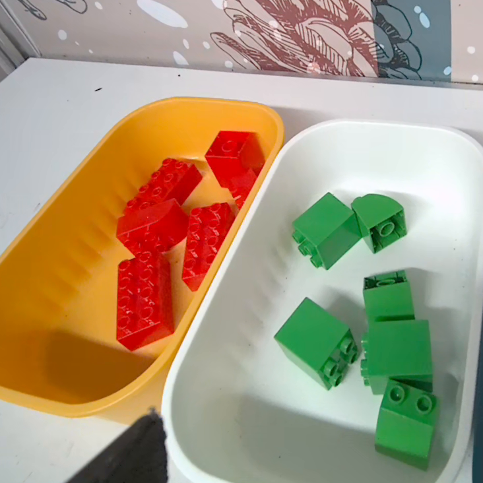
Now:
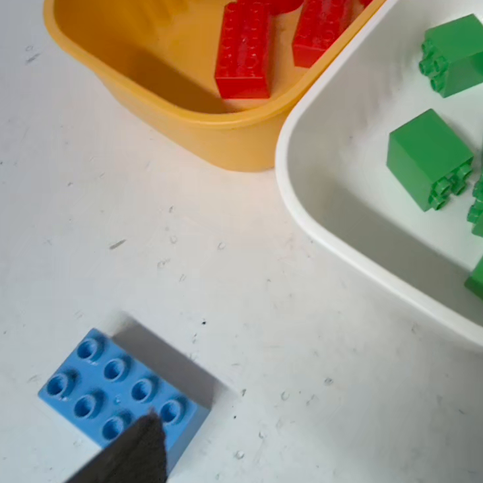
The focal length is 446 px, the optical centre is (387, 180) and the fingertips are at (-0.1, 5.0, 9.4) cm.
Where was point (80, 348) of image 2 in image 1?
out of view
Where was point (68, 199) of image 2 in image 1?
out of view
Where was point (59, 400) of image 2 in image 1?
out of view
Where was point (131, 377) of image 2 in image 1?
out of view
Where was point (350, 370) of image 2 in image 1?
out of view
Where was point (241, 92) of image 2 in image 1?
[145, 339]
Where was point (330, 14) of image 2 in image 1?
[210, 237]
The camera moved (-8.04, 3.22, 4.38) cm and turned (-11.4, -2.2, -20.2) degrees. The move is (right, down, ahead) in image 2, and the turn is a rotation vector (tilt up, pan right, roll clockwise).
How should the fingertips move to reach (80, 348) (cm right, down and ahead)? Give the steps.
Match in image 1: out of view, so can't triangulate
Estimated depth ≈ 20.0 cm
Right of the camera ≈ -13.8 cm
Down from the camera ≈ 7.0 cm
From the fingertips = (right, down, depth) - fingertips = (-13.8, 7.0, 20.0) - (-0.1, 5.0, 9.4) = (-13.7, 2.0, 10.6) cm
Is that point where the fingertips would close? no
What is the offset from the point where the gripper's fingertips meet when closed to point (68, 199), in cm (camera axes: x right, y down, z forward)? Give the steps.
Match in image 1: out of view, so can't triangulate
Estimated depth ≈ 25.8 cm
Right of the camera = (x - centre x) × depth / focal length = (68 - 387) × 25.8 / 446 = -18.5 cm
Down from the camera = (y - centre y) × depth / focal length = (199 - 180) × 25.8 / 446 = 1.1 cm
From the fingertips = (right, down, depth) - fingertips = (-18.5, 1.1, 25.8) - (-0.1, 5.0, 9.4) = (-18.4, -3.9, 16.4) cm
Is that point where the fingertips would close? no
